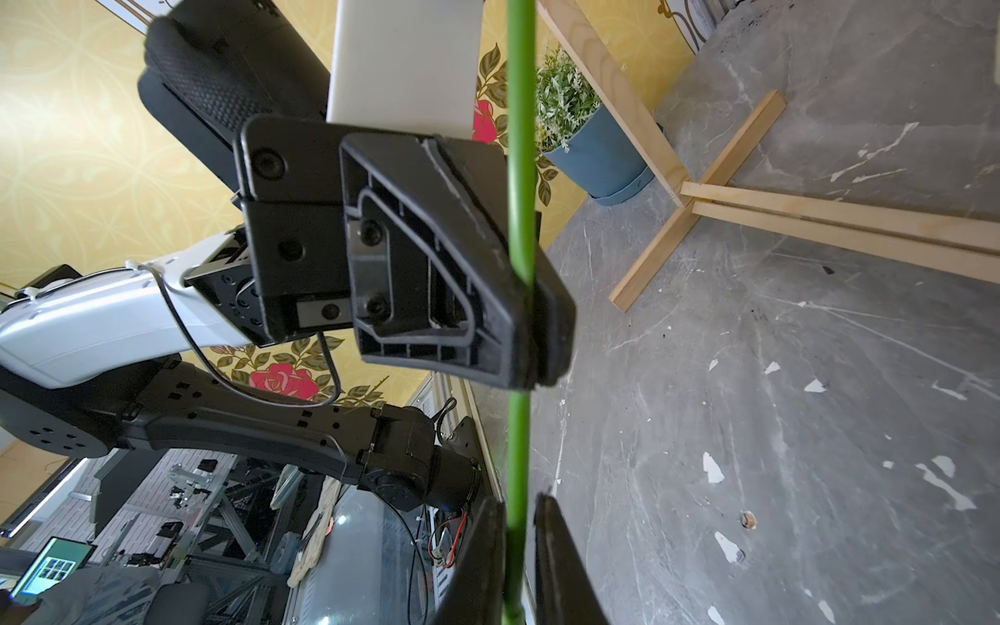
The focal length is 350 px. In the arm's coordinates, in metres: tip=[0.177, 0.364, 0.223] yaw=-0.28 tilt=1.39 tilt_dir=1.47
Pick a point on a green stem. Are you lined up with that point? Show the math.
Green stem: at (522, 172)
Going straight down, the gripper lands: below the picture
Offset right in the picture ≈ 0.054 m
Offset up in the picture ≈ 0.031 m
Picture right, in the arm's axes = (cos(yaw), sin(yaw)) = (cos(-0.28), sin(-0.28)) = (0.961, -0.276)
Picture up, in the arm's axes = (-sin(yaw), cos(yaw)) = (0.276, 0.961)
Move = offset right · picture right + offset up · picture up = 0.054 · (0.961, -0.276) + 0.031 · (0.276, 0.961) = (0.060, 0.015) m
Target = tip + move = (0.177, 0.364) + (0.060, 0.015) = (0.237, 0.379) m
Distance to move = √(0.060² + 0.015²) = 0.062 m
Lined up (within 0.02 m)? 0.062 ≥ 0.02, so no
